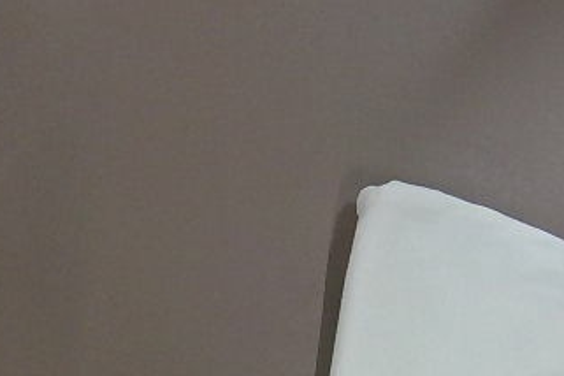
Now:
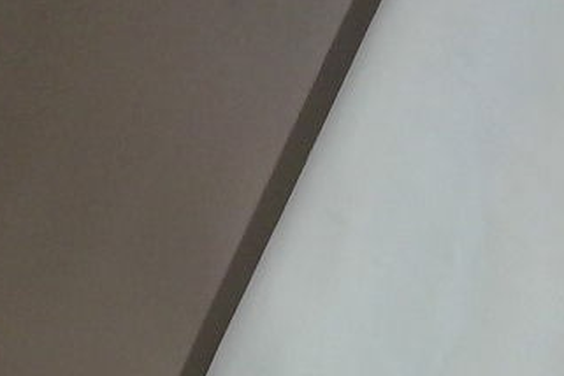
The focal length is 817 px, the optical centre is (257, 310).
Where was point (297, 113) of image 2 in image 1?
out of view
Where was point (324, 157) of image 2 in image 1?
out of view
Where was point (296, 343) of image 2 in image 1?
out of view
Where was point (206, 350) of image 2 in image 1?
out of view
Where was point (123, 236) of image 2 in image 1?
out of view
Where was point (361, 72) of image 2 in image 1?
out of view
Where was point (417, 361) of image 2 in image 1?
out of view
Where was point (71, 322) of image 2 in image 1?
out of view
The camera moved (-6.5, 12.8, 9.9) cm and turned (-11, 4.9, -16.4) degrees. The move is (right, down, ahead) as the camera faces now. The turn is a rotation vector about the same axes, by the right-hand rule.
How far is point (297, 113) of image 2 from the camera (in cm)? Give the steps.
In image 1: out of view, so can't triangulate
Estimated depth ≈ 25.3 cm
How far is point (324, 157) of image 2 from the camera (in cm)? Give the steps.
In image 1: out of view, so can't triangulate
Estimated depth ≈ 25.3 cm
